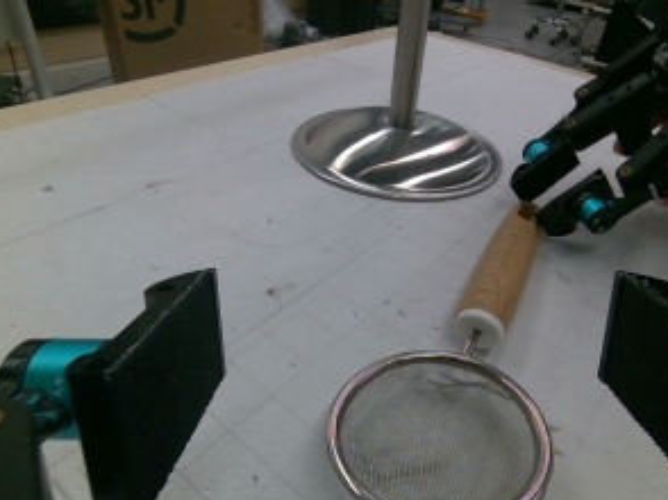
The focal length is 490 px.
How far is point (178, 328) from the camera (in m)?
0.08
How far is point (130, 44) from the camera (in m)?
1.57
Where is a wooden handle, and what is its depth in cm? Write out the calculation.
Pixel: (503, 267)
Edges: (477, 263), (525, 285)
Size in the image = sqrt((525 - 477)^2 + (285 - 263)^2) = 53 px
Real size ≈ 2.4 cm
Depth = focal length * real size / size in the image = 490 * 2.4 / 53 = 22.2 cm
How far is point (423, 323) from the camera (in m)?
0.21
